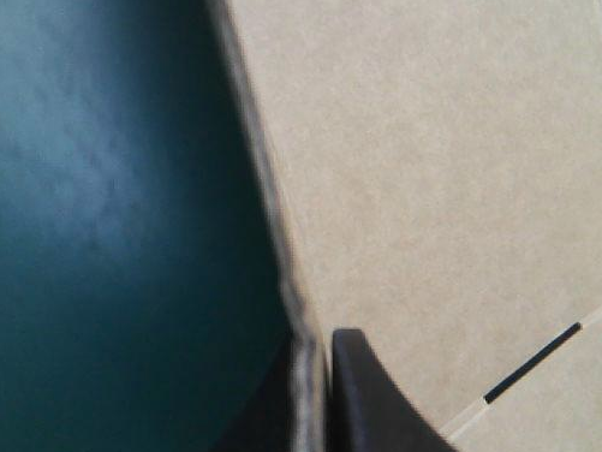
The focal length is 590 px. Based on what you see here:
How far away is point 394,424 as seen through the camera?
0.081 metres

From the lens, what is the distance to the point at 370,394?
0.294 feet

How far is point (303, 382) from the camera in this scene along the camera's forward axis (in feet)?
0.311

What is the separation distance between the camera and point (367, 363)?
0.100 meters

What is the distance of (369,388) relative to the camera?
9.1cm

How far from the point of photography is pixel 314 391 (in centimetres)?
9.6
